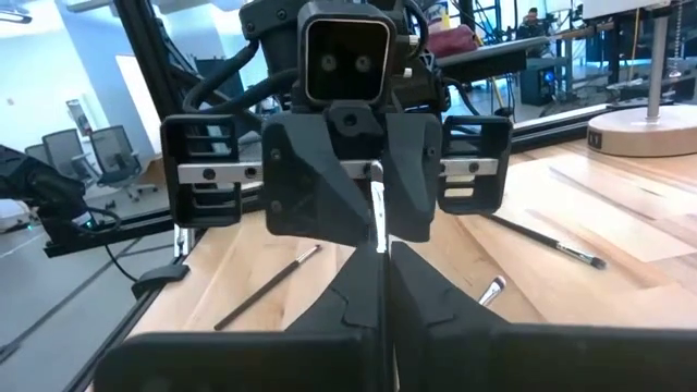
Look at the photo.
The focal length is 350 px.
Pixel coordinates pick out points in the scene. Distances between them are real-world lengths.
Question: how far apart the point at (419,121) and the point at (485,236)
Answer in a sentence.
Answer: Going straight from the point at (419,121) to the point at (485,236) covers 20.4 cm.

Question: in the picture how much farther away the point at (211,15) is than the point at (194,119)
Answer in a sentence.
Answer: Compared with the point at (194,119), the point at (211,15) is farther from the lens by 424.1 cm.

Question: how far away is the point at (485,236) from the camera in this shot
Answer in a sentence.
Answer: From the viewpoint of this photo, the point at (485,236) is 33.8 cm away.

Question: Estimate the distance from the camera to the point at (266,285). Answer in a sentence.
Answer: From the lens, the point at (266,285) is about 33.5 cm away.

Question: The point at (134,187) vs the point at (419,121): is the first one farther from the camera? True or false?
Answer: True.

Question: What's the depth of the point at (26,307) in this frame? Answer in a sentence.
Answer: The photo places the point at (26,307) at a depth of 215.6 cm.

